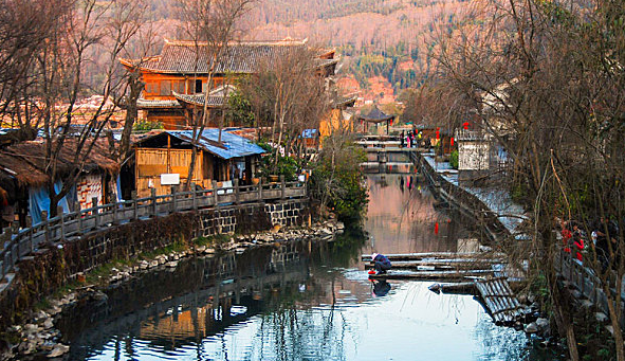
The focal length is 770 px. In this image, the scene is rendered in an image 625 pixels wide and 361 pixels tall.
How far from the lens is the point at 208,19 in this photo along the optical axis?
27.8 metres

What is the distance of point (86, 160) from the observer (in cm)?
2253

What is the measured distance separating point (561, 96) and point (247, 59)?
4176 centimetres

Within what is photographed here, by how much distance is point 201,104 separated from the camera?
134 ft

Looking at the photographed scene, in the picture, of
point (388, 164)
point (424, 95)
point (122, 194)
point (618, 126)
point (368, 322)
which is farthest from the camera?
point (388, 164)

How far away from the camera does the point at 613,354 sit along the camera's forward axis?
39.0 feet

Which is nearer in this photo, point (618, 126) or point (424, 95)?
point (618, 126)

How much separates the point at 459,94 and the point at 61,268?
1073cm

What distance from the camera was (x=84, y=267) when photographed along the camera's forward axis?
19.2 m

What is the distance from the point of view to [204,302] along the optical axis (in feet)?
64.4

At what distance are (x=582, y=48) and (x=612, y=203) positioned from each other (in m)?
2.11

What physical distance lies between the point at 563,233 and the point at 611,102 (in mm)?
2079

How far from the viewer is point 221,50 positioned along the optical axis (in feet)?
96.5

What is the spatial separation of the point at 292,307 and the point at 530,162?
958 centimetres

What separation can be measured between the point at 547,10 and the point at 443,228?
60.2ft

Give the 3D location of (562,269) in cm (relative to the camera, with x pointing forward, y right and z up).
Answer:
(1542, 499, -178)

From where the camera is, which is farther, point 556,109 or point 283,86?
point 283,86

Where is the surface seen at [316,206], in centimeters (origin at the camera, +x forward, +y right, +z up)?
(3076, 17, -105)

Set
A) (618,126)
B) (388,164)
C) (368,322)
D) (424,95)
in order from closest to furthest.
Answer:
1. (618,126)
2. (424,95)
3. (368,322)
4. (388,164)

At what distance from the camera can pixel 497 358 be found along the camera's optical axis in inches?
584

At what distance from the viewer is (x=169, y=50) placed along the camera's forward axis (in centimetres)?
5361

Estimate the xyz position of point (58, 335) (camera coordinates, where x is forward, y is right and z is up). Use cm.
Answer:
(1546, -508, -309)

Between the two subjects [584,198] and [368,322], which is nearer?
[584,198]
